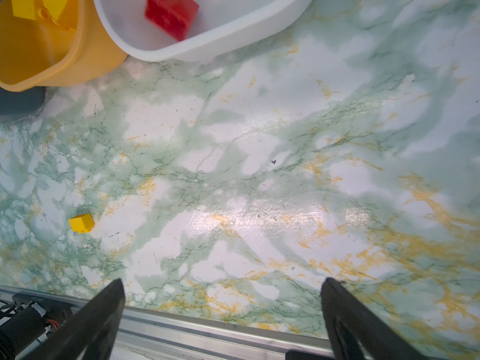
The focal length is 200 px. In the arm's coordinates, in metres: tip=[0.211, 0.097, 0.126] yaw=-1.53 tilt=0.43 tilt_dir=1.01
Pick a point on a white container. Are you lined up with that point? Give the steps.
White container: at (232, 23)
Where the gripper would land: (259, 202)
Offset right in the image ≈ -0.009 m
Offset up in the image ≈ 0.122 m
Image right, in the arm's axes = (cos(yaw), sin(yaw)) = (cos(-1.53), sin(-1.53)) = (0.041, -0.999)
Image up, in the arm's axes = (-sin(yaw), cos(yaw)) = (0.999, 0.041)
Move = offset right × image right + offset up × image up = -0.009 × (0.041, -0.999) + 0.122 × (0.999, 0.041) = (0.122, 0.014) m
Goal = tip + move = (0.211, 0.097) + (0.122, 0.014) = (0.333, 0.111) m
Length of the move = √(0.122² + 0.014²) = 0.123 m
Lined up (within 0.02 m)? 0.123 ≥ 0.02, so no
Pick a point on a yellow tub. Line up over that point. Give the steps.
Yellow tub: at (30, 54)
Where the gripper would land: (259, 202)
Offset right in the image ≈ -0.270 m
Offset up in the image ≈ 0.147 m
Image right, in the arm's axes = (cos(yaw), sin(yaw)) = (cos(-1.53), sin(-1.53)) = (0.041, -0.999)
Image up, in the arm's axes = (-sin(yaw), cos(yaw)) = (0.999, 0.041)
Move = offset right × image right + offset up × image up = -0.270 × (0.041, -0.999) + 0.147 × (0.999, 0.041) = (0.136, 0.276) m
Goal = tip + move = (0.211, 0.097) + (0.136, 0.276) = (0.347, 0.373) m
Length of the move = √(0.136² + 0.276²) = 0.308 m
Lined up already (within 0.02 m)? 0.308 ≥ 0.02, so no
